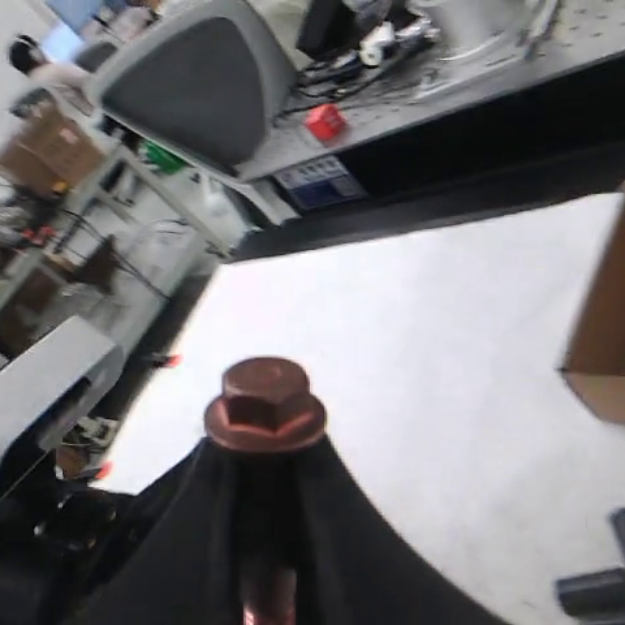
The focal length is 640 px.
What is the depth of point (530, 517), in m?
0.368
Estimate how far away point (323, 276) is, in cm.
70.7
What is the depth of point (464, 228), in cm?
60.0
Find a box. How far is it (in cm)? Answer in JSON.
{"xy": [50, 152], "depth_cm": 243.0}
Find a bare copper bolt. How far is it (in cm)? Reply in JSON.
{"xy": [267, 410], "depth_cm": 9.5}
